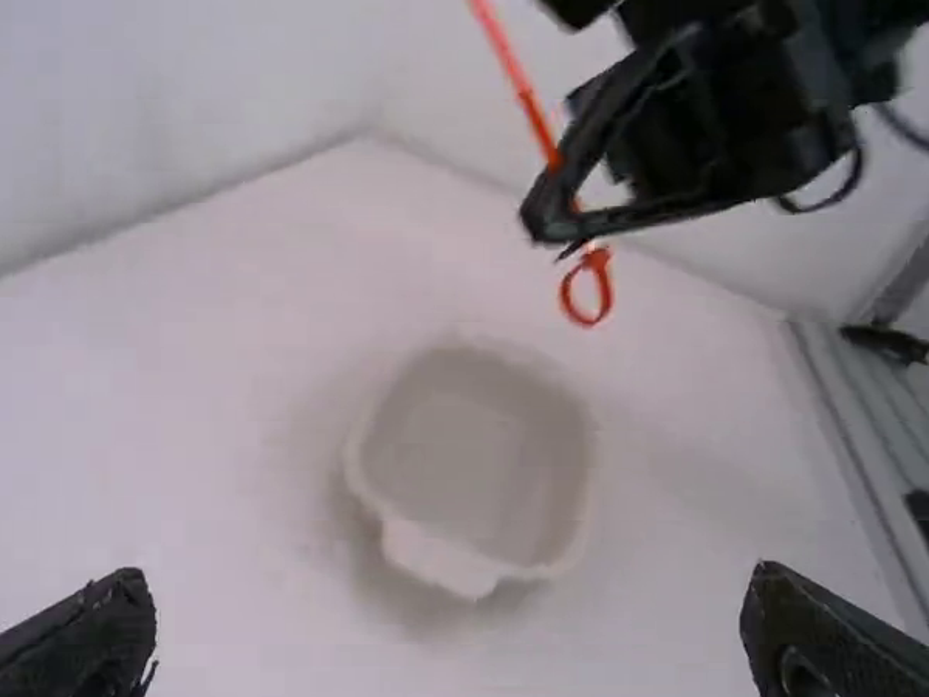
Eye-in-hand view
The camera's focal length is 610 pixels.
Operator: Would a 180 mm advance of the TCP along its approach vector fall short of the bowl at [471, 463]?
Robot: yep
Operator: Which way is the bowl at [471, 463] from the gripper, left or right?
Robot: right
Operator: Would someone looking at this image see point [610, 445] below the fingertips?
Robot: nope
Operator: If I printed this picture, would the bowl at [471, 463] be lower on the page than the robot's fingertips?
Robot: nope
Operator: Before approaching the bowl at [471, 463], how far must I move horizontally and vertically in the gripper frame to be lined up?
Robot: 16 mm right / 158 mm down
